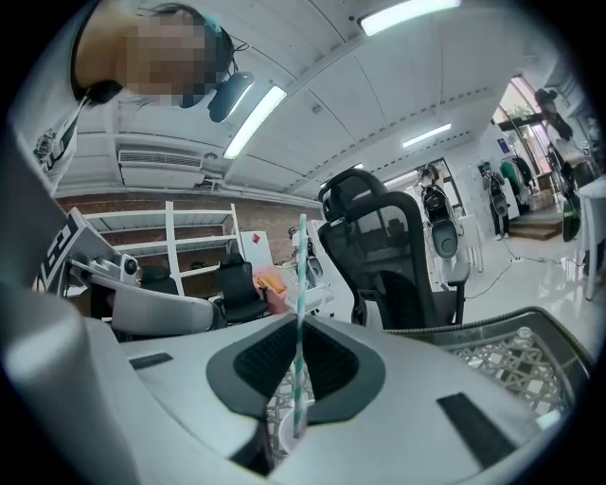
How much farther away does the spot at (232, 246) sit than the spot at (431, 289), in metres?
Approximately 1.90 meters.

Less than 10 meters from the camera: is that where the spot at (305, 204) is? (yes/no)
yes

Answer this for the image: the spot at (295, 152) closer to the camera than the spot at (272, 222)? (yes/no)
yes

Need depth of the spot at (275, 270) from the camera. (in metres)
Somewhere near 2.19 meters.

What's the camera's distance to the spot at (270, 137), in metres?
1.93 meters from the camera.

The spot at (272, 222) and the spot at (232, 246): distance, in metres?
Just about 1.36 meters.

